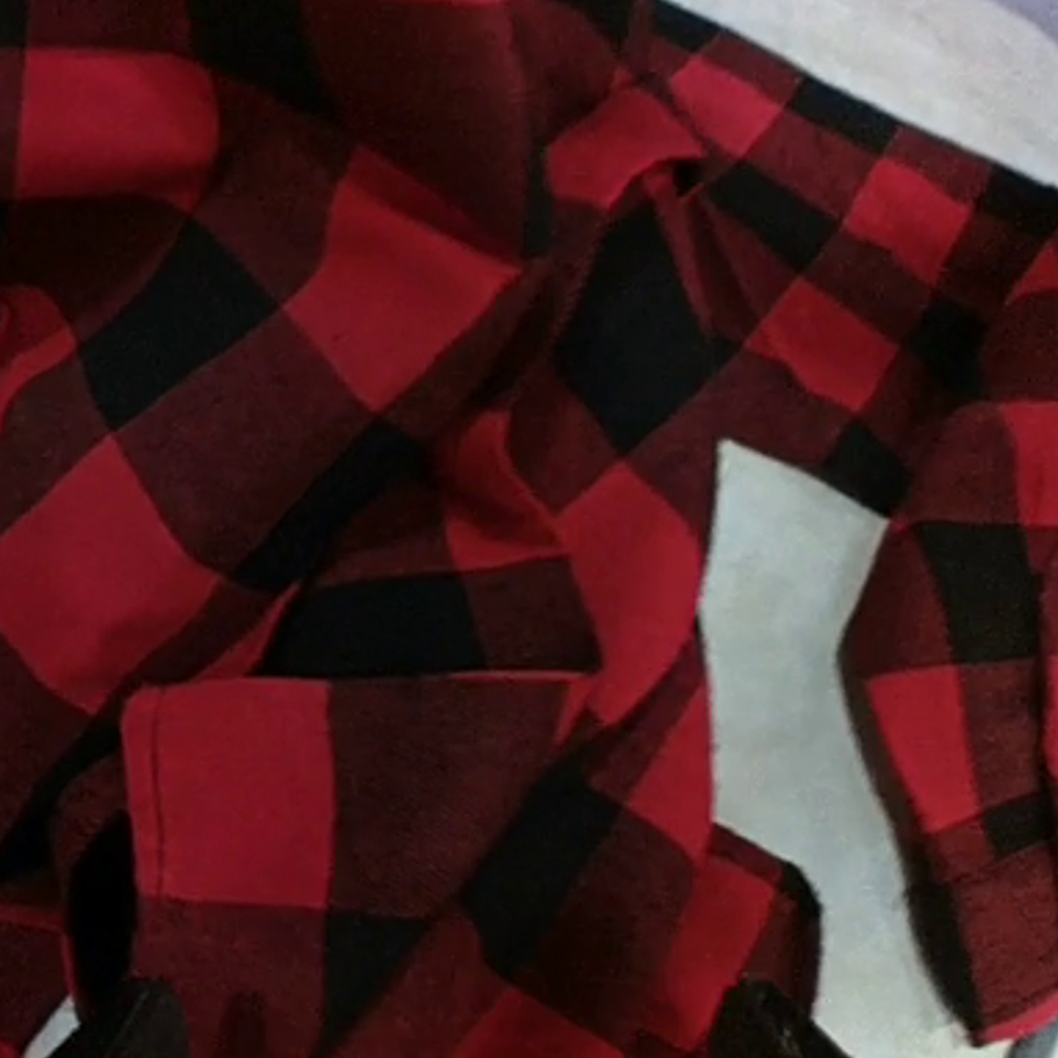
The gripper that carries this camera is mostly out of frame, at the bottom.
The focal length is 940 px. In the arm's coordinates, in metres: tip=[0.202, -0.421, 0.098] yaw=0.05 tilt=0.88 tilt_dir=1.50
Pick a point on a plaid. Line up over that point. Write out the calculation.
Plaid: at (220, 635)
Where the gripper would land: (396, 1005)
Gap right in the picture ≈ -0.033 m
Gap up in the picture ≈ 0.062 m
Picture right, in the arm's axes = (cos(yaw), sin(yaw)) = (cos(0.05), sin(0.05)) = (0.999, 0.050)
Picture up, in the arm's axes = (-sin(yaw), cos(yaw)) = (-0.050, 0.999)
Move = gap right · picture right + gap up · picture up = -0.033 · (0.999, 0.050) + 0.062 · (-0.050, 0.999) = (-0.036, 0.060) m
Target = tip + move = (0.202, -0.421) + (-0.036, 0.060) = (0.166, -0.361) m
Length of the move = √((-0.036)² + 0.060²) = 0.070 m
Lined up already (within 0.02 m)? 0.070 ≥ 0.02, so no
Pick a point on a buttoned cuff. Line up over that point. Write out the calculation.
Buttoned cuff: at (1056, 920)
Where the gripper would land: (396, 1005)
Gap right in the picture ≈ 0.156 m
Gap up in the picture ≈ 0.004 m
Picture right, in the arm's axes = (cos(yaw), sin(yaw)) = (cos(0.05), sin(0.05)) = (0.999, 0.050)
Picture up, in the arm's axes = (-sin(yaw), cos(yaw)) = (-0.050, 0.999)
Move = gap right · picture right + gap up · picture up = 0.156 · (0.999, 0.050) + 0.004 · (-0.050, 0.999) = (0.156, 0.012) m
Target = tip + move = (0.202, -0.421) + (0.156, 0.012) = (0.358, -0.409) m
Length of the move = √(0.156² + 0.012²) = 0.156 m
Lined up already (within 0.02 m)? 0.156 ≥ 0.02, so no
